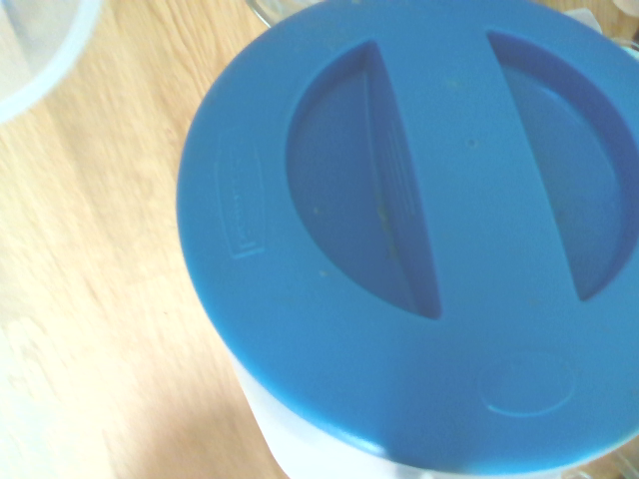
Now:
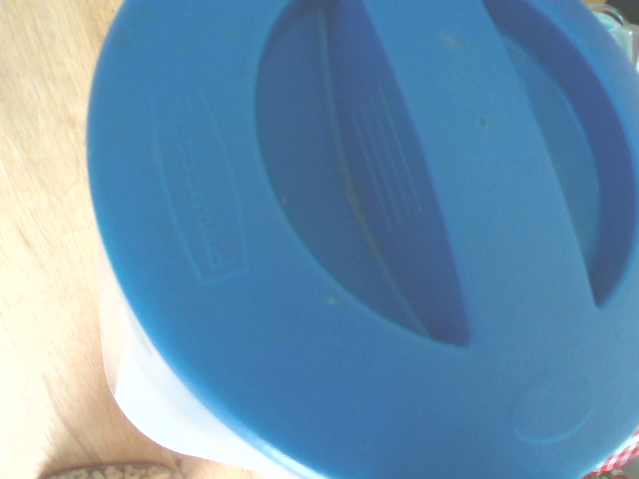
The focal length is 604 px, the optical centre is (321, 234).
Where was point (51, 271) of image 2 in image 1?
[116, 324]
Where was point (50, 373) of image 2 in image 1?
[112, 432]
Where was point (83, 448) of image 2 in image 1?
out of view
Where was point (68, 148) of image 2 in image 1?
[133, 202]
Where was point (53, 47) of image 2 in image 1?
[121, 109]
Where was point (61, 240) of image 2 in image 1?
[125, 293]
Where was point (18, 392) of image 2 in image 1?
[82, 453]
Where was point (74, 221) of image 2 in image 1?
[137, 273]
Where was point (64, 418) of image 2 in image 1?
out of view
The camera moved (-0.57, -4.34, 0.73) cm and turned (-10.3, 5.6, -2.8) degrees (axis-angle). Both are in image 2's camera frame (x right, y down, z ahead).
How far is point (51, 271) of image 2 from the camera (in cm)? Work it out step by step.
Match in image 1: (116, 324)
Lens distortion: small
Corrected for the turn = (116, 324) rotated by (10.3, -5.6, 2.8) degrees = (48, 204)
Shift in y = 204 - 271 = -67 px
Pixels from centre = 204 - 234 = -30 px
Depth = (focal length * move down - pixels from centre * move ahead) / shift = (604 * (-4.34) - (-30) * 0.73) / (-67) = (-2621.36 - (-21.9)) / (-67) = -2599.46 / (-67) = 38.8 cm
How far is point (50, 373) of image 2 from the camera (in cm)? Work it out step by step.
Match in image 1: (112, 432)
Lens distortion: small
Corrected for the turn = (112, 432) rotated by (10.3, -5.6, 2.8) degrees = (46, 311)
Shift in y = 311 - 373 = -62 px
Pixels from centre = 311 - 234 = 77 px
Depth = (focal length * move down - pixels from centre * move ahead) / shift = (604 * (-4.34) - 77 * 0.73) / (-62) = (-2621.36 - 56.21) / (-62) = -2677.57 / (-62) = 43.2 cm
